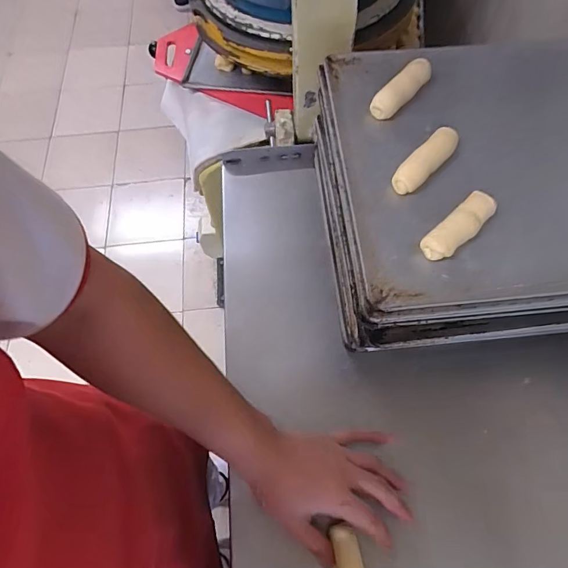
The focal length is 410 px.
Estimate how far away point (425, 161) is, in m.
0.41
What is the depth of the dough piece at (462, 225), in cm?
39.3
